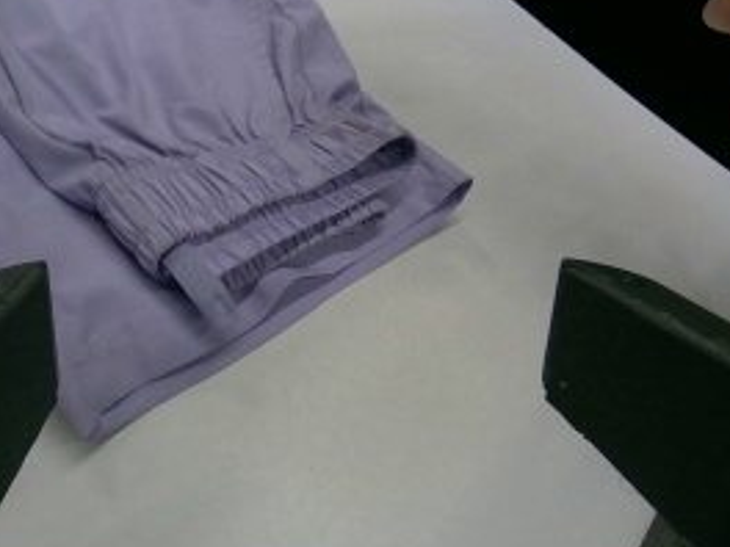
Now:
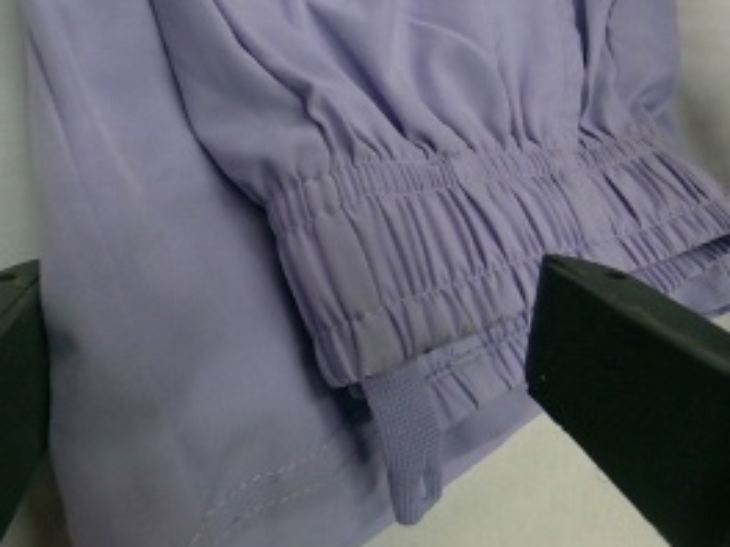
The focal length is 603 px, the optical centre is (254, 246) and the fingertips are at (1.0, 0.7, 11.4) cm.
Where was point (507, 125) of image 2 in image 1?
[232, 134]
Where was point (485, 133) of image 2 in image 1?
[218, 142]
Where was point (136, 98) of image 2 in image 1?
[10, 177]
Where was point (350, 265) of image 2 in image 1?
[134, 209]
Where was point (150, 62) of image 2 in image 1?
[12, 160]
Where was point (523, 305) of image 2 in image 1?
[251, 206]
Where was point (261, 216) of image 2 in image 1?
[95, 215]
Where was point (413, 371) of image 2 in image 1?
[192, 251]
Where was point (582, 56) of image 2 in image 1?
[281, 91]
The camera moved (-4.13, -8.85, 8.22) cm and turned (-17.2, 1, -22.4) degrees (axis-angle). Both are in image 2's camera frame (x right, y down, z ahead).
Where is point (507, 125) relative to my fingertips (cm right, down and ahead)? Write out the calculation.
Same point in image 1: (232, 134)
Lens distortion: small
With the camera's turn undone = (232, 134) rotated by (17.2, -1, 22.4) degrees = (306, -68)
Parallax in x = 306 − 507 = -201 px
Pixels from centre = 306 − 254 = 52 px
Depth = (focal length × move right − pixels from centre × move ahead) / parallax = (603 × (-4.13) − 52 × 8.22) / (-201) = (-2490.39 − 427.44) / (-201) = -2917.83 / (-201) = 14.5 cm
Right of the camera = (x − centre x) × depth / focal length = (507 − 254) × 14.5 / 603 = 6.1 cm
Down from the camera = (y − centre y) × depth / focal length = (125 − 246) × 14.5 / 603 = -2.9 cm
Offset = (right, down, depth) − fingertips = (6.1, -2.9, 14.5) − (1.0, 0.7, 11.4) = (5.1, -3.6, 3.1) cm
Between the fingers? no
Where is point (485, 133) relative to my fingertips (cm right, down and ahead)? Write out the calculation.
Same point in image 1: (218, 142)
Lens distortion: small
With the camera's turn undone = (218, 142) rotated by (17.2, -1, 22.4) degrees = (288, -65)
Parallax in y = -65 − 133 = -198 px
Pixels from centre = -65 − 246 = -311 px
Depth = (focal length × move down − pixels from centre × move ahead) / parallax = (603 × (-8.85) − (-311) × 8.22) / (-198) = (-5336.55 − (-2556.42)) / (-198) = -2780.13 / (-198) = 14.0 cm
Right of the camera = (x − centre x) × depth / focal length = (485 − 254) × 14.0 / 603 = 5.4 cm
Down from the camera = (y − centre y) × depth / focal length = (133 − 246) × 14.0 / 603 = -2.6 cm
Offset = (right, down, depth) − fingertips = (5.4, -2.6, 14.0) − (1.0, 0.7, 11.4) = (4.4, -3.3, 2.6) cm
Between the fingers? no
